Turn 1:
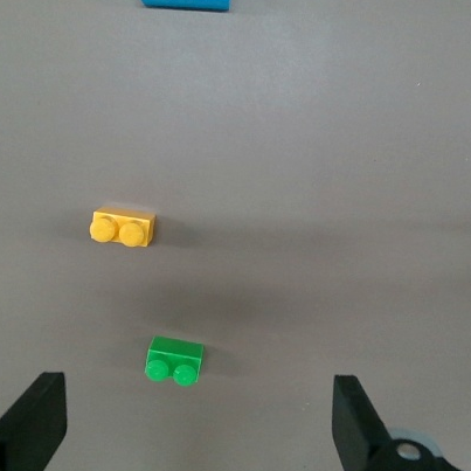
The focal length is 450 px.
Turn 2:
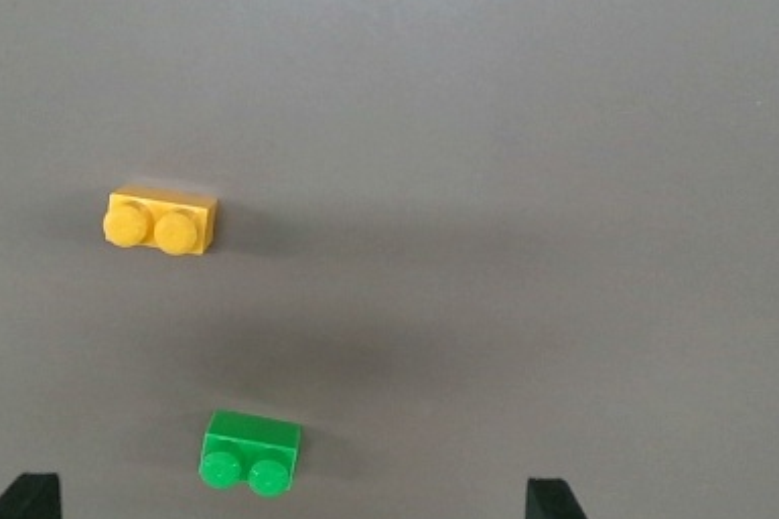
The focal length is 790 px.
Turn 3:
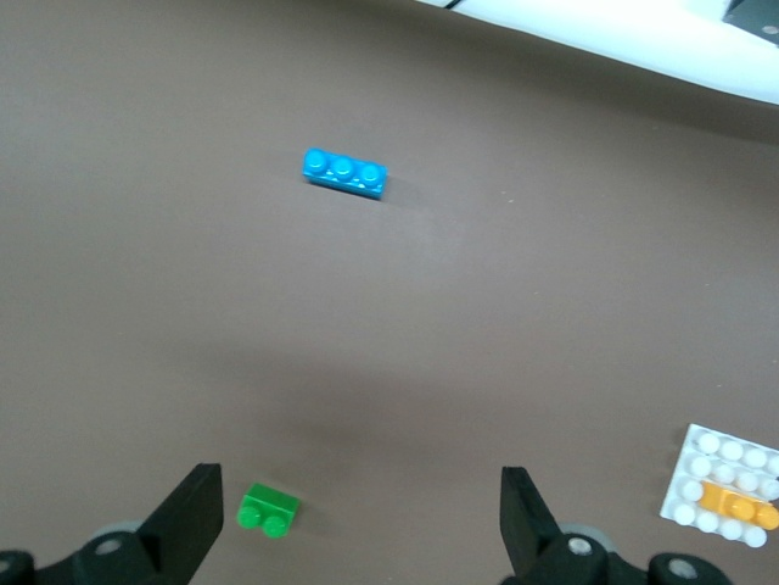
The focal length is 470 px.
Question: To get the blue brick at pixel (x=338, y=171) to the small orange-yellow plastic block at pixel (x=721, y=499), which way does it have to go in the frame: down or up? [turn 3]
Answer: down

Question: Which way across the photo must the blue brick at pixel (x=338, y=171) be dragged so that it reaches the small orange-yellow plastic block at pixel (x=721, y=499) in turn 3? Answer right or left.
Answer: right

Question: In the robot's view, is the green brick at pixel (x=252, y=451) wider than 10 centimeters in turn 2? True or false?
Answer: false

